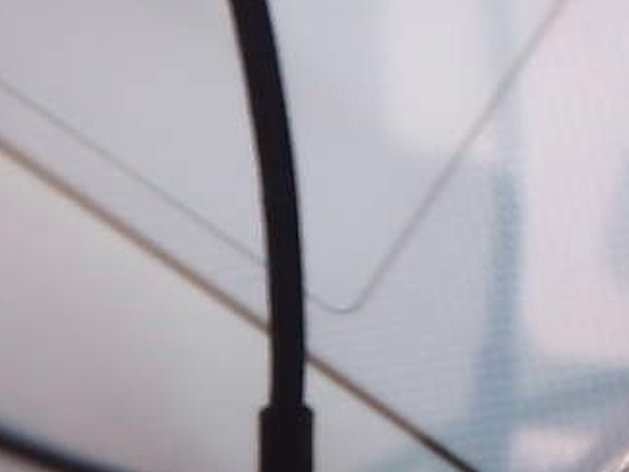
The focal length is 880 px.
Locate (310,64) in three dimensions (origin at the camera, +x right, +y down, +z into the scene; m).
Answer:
(-0.001, -0.025, 0.130)

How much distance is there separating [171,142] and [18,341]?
45mm

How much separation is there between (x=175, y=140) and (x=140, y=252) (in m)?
0.02

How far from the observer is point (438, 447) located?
13.9cm

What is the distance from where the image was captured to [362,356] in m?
0.14

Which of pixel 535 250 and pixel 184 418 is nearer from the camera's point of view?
pixel 535 250

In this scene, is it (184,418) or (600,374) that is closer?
(600,374)

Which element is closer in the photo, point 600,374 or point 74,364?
point 600,374

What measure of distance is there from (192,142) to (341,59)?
2.6cm

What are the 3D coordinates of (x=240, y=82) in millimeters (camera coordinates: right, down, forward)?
(-11, -23, 133)

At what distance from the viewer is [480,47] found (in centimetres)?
12.4

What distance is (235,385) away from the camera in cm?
14.5

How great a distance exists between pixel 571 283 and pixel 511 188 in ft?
0.05

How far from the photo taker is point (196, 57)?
0.13 metres

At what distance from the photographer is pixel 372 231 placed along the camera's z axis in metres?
0.13

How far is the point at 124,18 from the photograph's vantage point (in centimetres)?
13.5

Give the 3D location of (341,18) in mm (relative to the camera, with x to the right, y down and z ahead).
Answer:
(4, -32, 128)

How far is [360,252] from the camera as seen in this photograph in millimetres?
133

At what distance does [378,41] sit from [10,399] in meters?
0.09

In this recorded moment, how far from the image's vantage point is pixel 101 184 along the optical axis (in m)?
0.14

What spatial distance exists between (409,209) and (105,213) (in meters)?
0.05
